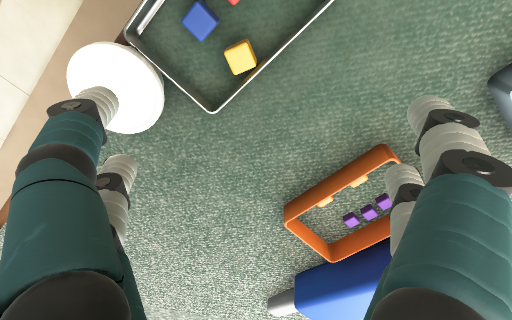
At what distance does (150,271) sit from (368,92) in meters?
0.481

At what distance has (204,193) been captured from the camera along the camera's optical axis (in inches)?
15.74

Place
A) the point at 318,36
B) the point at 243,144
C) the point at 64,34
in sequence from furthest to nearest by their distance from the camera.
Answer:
the point at 64,34 > the point at 243,144 > the point at 318,36

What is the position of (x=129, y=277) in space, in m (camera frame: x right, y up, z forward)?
(-0.041, -0.038, 0.089)

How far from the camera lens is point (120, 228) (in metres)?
0.107

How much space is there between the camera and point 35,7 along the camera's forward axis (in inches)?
37.67

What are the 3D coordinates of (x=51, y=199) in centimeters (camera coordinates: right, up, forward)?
(-4.4, -0.8, 5.8)

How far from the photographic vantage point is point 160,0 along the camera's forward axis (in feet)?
0.883

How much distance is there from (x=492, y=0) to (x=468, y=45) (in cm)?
3.9

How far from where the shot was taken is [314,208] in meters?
0.408

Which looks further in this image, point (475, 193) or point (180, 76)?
point (180, 76)

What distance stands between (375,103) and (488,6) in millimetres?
126

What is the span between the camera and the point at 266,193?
395 millimetres

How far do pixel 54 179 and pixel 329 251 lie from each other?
433mm

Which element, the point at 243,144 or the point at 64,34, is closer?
the point at 243,144

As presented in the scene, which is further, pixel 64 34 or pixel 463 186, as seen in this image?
pixel 64 34

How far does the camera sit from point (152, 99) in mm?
281

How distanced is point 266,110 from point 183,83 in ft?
0.322

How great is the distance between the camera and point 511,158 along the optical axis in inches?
13.60

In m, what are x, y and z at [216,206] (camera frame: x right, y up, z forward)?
(-0.060, -0.070, 0.413)

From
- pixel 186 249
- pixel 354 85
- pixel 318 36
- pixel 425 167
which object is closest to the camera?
pixel 425 167

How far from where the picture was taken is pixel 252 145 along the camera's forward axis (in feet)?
1.149

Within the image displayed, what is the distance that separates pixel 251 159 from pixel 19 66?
1227 mm
